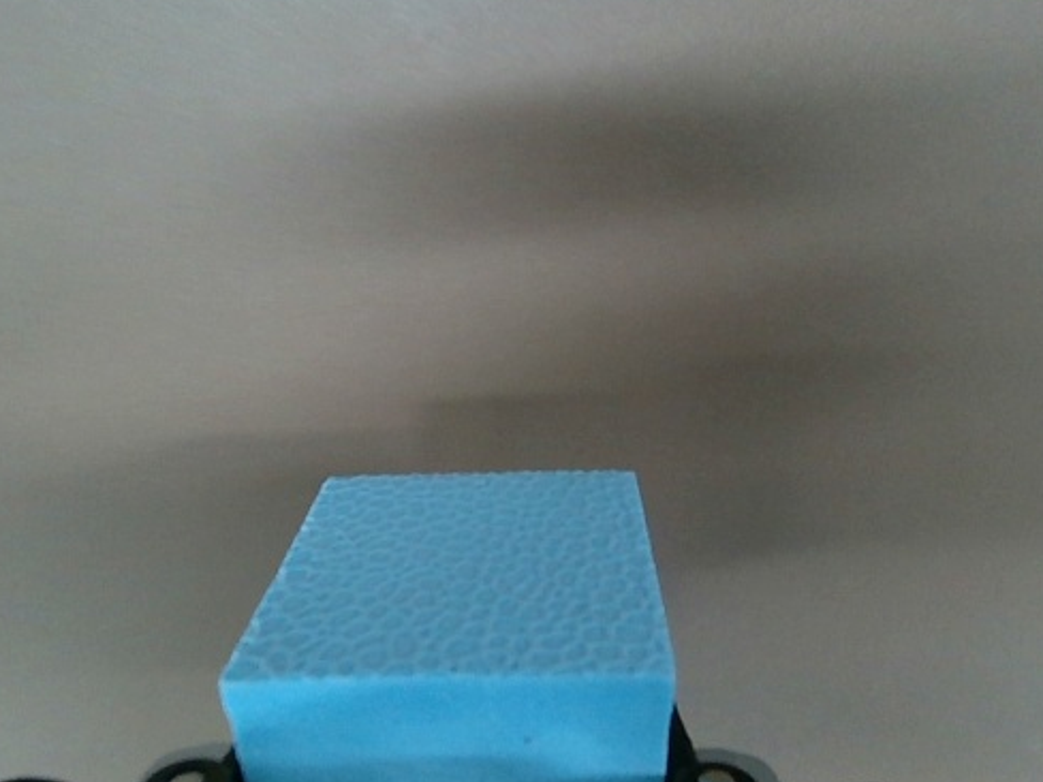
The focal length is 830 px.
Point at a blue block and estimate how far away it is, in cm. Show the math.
Position in the image: (449, 678)
Edges: (221, 681), (674, 681)
Size in the image = 674 − 221 = 453 px
True size ≈ 6.1 cm
Distance from the camera = focal length × true size ÷ size in the image = 830 × 6.1 ÷ 453 = 11.2 cm
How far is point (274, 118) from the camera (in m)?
0.19
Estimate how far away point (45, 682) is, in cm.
26.4
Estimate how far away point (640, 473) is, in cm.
23.3
